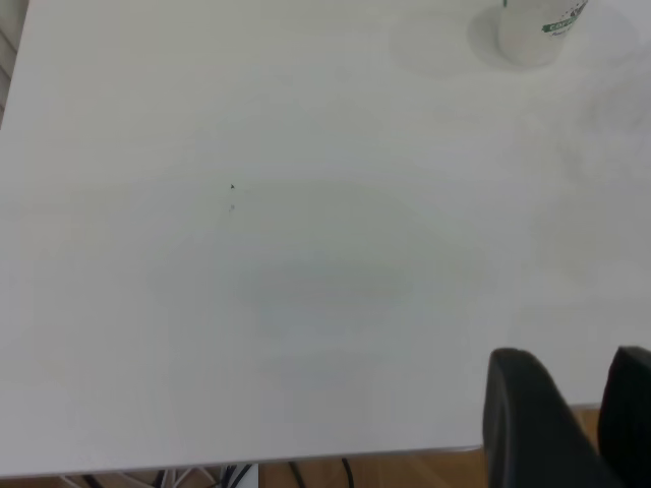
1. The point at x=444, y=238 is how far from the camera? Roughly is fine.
21 inches.
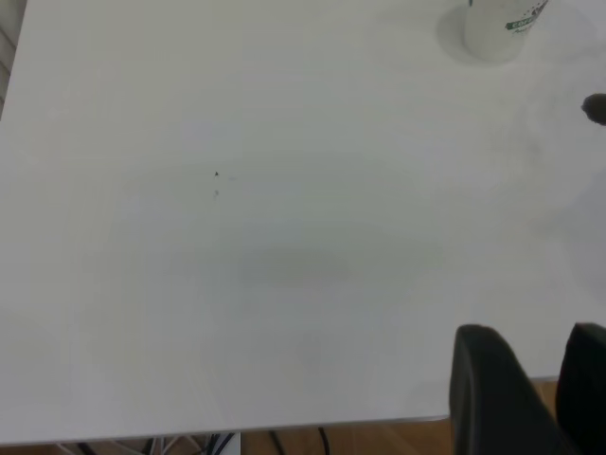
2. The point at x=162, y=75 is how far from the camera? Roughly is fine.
25 inches.
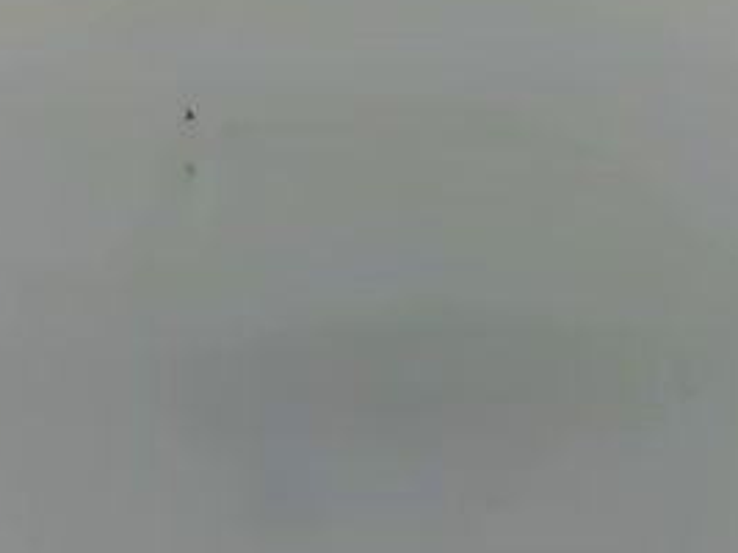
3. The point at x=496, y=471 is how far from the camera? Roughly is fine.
20 inches.
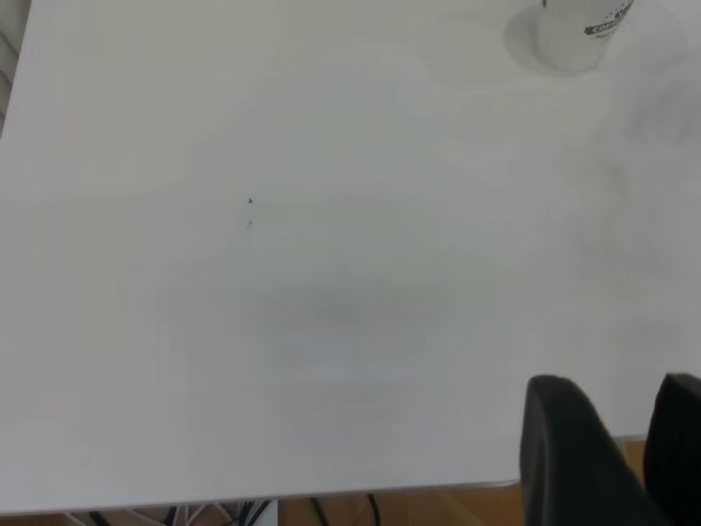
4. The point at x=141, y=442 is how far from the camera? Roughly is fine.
19 inches.
